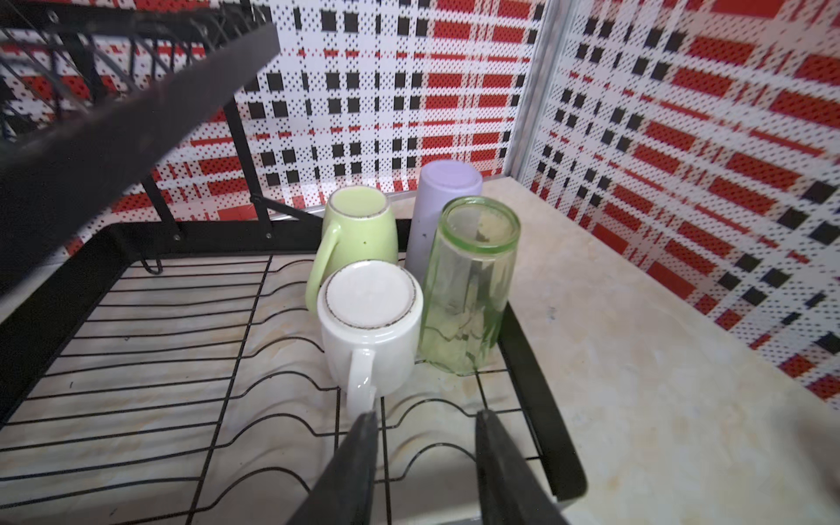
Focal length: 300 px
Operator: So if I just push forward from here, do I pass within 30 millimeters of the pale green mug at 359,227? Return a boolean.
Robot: false
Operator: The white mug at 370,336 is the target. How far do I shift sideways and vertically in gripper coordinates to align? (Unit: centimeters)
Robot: 3.8 centimeters left, 5.0 centimeters down
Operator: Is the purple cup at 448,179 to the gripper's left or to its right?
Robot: right
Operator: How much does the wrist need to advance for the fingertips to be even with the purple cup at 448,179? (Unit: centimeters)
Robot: approximately 21.6 centimeters
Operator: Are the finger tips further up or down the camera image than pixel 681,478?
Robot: up
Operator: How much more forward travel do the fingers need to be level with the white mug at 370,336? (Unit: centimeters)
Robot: approximately 9.9 centimeters
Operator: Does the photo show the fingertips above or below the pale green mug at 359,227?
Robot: below
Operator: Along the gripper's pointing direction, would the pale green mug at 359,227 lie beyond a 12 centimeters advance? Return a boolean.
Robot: true
